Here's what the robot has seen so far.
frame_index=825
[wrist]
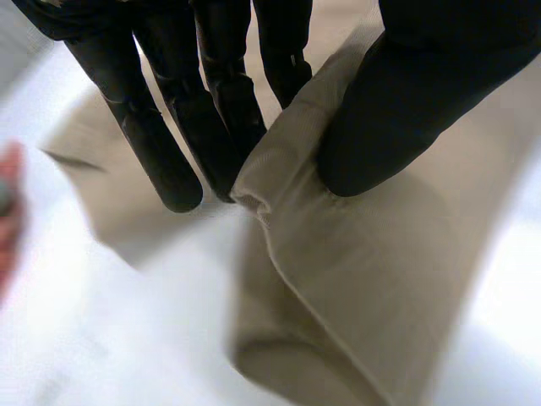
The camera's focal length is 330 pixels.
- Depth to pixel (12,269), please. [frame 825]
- Looks like 13.1 inches.
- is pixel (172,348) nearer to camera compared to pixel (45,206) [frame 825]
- yes
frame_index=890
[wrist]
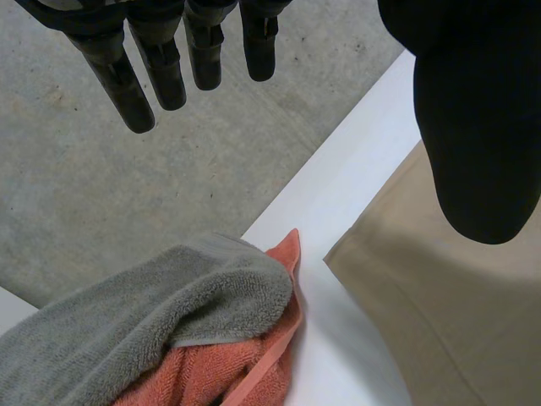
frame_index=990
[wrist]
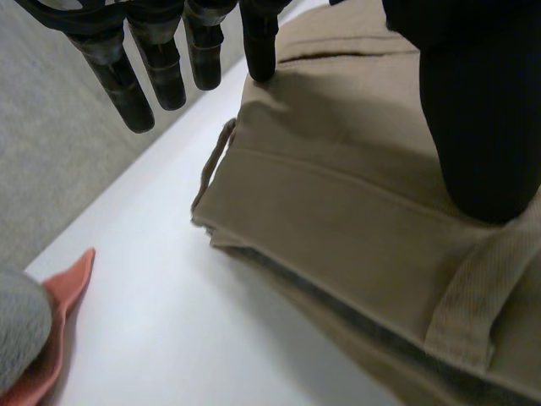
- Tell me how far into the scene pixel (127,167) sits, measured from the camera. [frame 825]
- The camera is 13.5 inches from pixel (127,167).
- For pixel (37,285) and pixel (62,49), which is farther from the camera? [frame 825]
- Pixel (62,49) is the more distant one.
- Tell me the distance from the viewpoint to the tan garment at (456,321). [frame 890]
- About 7.9 inches.
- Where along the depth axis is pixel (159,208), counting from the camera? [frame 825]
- It's 11.6 inches away.
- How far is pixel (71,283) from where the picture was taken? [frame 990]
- Close to 13.4 inches.
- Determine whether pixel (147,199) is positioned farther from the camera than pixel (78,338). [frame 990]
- yes
